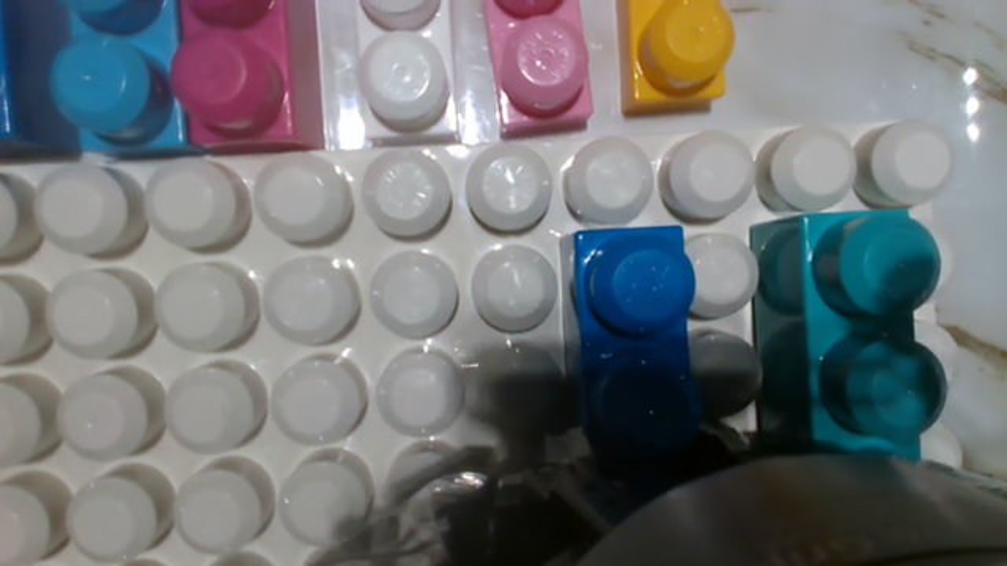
sensor-to-blue brick at (x=633, y=340) distance (cm) = 19
width (the blue brick at (x=633, y=340)) (cm) = 3
the blue brick at (x=633, y=340) end-to-end length (cm) = 6
